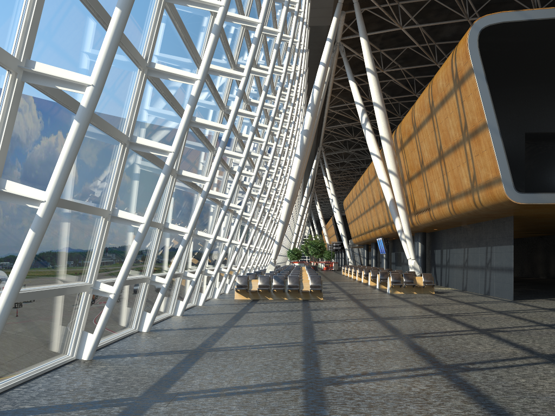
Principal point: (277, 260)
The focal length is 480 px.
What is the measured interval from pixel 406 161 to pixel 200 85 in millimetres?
17642

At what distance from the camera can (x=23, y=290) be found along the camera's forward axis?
5405 mm

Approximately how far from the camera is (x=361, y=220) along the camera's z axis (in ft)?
140

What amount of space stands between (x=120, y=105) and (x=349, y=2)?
26.5 meters

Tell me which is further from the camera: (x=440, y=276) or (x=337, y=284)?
(x=337, y=284)

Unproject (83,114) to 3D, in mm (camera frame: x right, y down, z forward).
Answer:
(-1743, -1308, 4299)

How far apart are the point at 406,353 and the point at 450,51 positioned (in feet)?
121

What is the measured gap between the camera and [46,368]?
6.32 meters

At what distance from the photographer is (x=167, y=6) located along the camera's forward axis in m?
7.35

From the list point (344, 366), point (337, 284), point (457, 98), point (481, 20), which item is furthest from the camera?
point (337, 284)

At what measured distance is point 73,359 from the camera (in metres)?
7.07

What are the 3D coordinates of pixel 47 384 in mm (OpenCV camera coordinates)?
(-2750, 1489, 5712)

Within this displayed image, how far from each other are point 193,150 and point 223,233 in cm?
661

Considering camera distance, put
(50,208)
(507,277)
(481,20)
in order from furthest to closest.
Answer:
(507,277) → (481,20) → (50,208)

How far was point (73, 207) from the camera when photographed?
19.4ft

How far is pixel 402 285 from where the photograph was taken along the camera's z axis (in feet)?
67.6

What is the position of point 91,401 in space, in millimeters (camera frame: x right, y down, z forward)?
(-1957, 1490, 5037)

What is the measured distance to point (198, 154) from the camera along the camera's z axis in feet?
37.1

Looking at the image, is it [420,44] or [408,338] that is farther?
[420,44]

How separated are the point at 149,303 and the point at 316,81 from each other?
1672cm

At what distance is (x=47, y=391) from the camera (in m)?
5.41

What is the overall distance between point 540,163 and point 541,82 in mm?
4044
